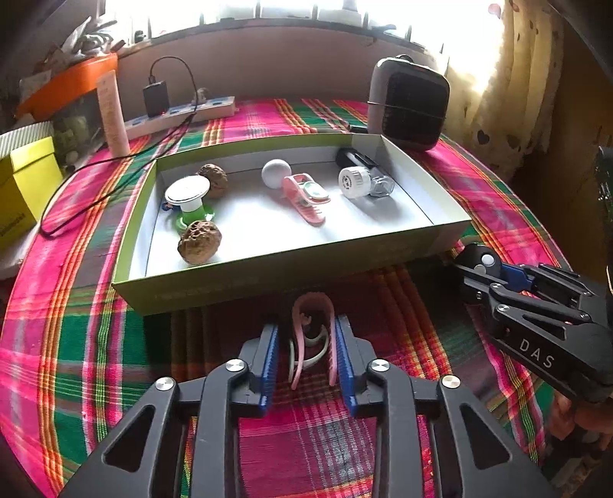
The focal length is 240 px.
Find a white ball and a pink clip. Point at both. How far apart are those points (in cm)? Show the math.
White ball: at (275, 172), depth ≈ 19.0 cm
Pink clip: at (307, 200), depth ≈ 16.8 cm
Offset across the image ≈ 4.0 cm
Depth offset = 19.0 - 16.8 = 2.2 cm
Total distance = √(offset across the image² + depth offset²) = √(4.0² + 2.2²) = 4.6 cm
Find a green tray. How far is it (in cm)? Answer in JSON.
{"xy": [267, 272], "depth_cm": 11.9}
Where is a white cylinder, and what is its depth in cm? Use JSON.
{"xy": [357, 181], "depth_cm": 18.4}
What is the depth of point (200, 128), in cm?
31.0
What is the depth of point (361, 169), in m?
0.188
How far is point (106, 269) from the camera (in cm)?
13.9
